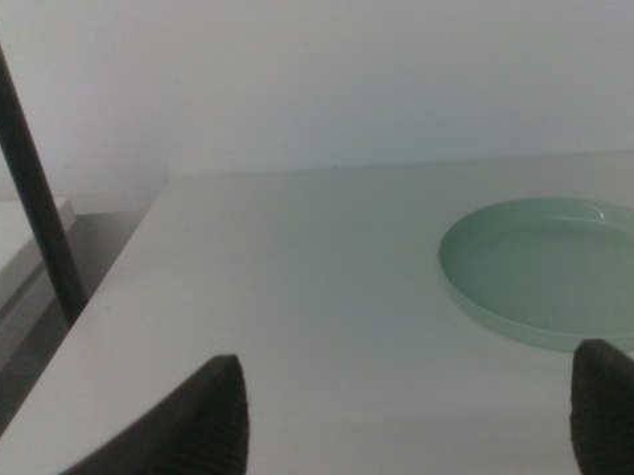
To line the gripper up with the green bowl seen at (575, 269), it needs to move 5.1 in to the right.
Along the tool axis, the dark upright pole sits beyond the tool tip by 10.4 in.
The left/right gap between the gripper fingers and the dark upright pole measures 9.1 in to the left.
